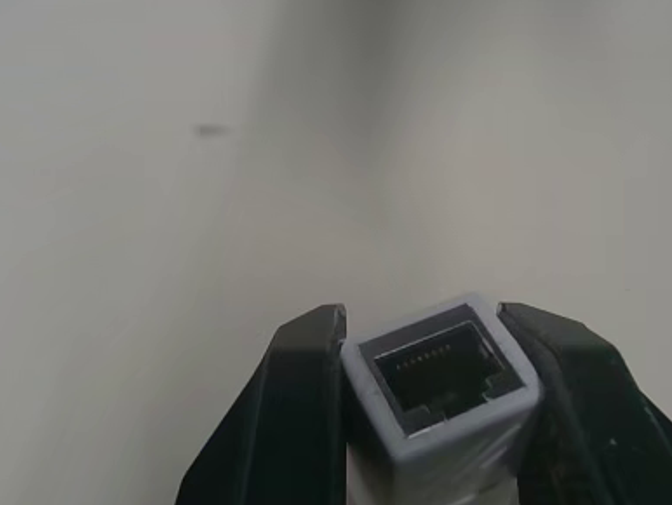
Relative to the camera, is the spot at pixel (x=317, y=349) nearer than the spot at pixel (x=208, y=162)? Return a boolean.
True
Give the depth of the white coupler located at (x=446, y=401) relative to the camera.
~7.6 centimeters
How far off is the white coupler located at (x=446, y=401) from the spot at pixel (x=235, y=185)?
~8.2 centimeters
